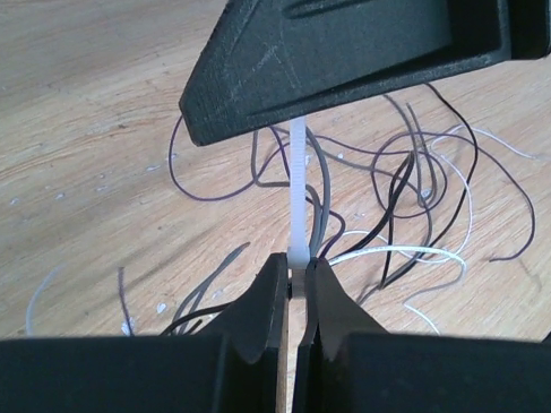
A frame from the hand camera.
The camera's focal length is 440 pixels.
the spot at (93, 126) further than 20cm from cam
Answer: Yep.
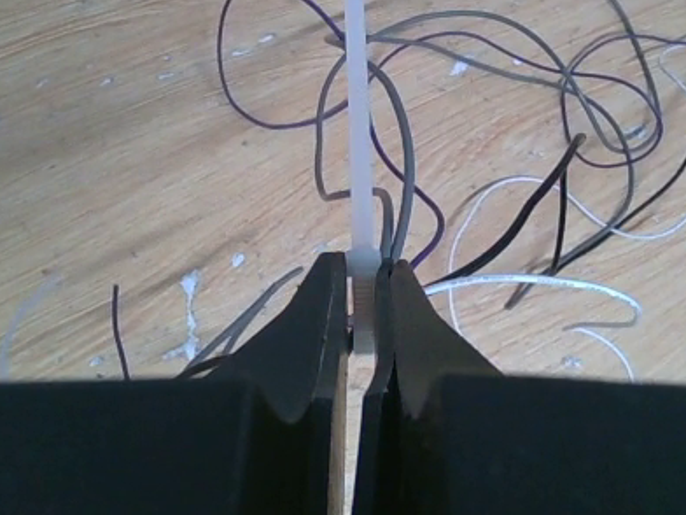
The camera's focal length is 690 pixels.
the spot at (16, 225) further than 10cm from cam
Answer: Yep.
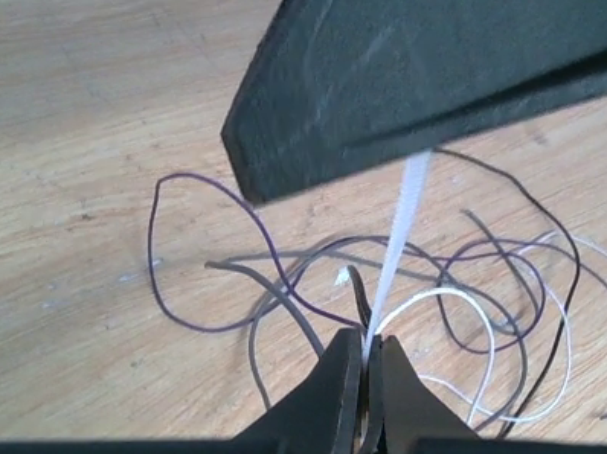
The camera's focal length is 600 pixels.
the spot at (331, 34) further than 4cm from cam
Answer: Yep.
